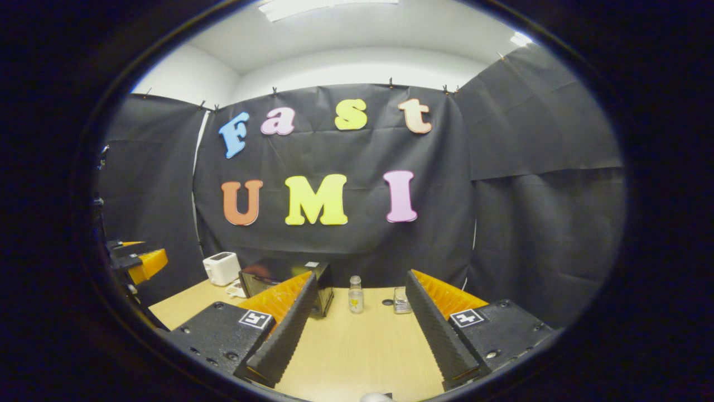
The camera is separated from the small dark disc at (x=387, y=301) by 26.2 inches.
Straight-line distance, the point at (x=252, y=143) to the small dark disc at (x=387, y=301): 47.4 inches.
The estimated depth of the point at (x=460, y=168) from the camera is 35.1 inches.
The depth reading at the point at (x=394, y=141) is 36.6 inches.
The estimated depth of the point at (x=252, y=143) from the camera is 34.9 inches.
